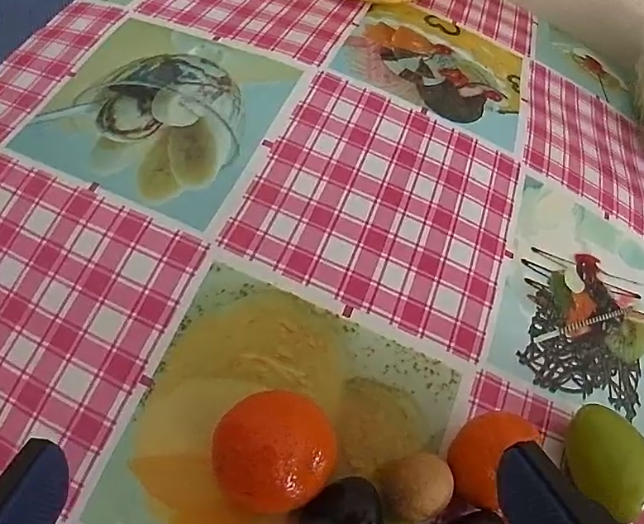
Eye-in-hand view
Along the camera's viewing axis, the point at (137, 466) is 162 millimetres out.
A string stretched from the point at (137, 466) to the point at (79, 391) would measure 36 millimetres.
The camera's distance to the point at (400, 418) comes out to 191 millimetres.
Of the point at (503, 324) and the point at (560, 204), the one in front from the camera's view is the point at (503, 324).
Along the camera's viewing axis, the point at (331, 46) is 283 millimetres out.
In this image, the depth of the point at (79, 391) is roughly 170 millimetres.
From the lens, the point at (476, 55) is about 319 millimetres away.
The actual distance between the point at (331, 46) and the point at (560, 204) is close to 160 millimetres.
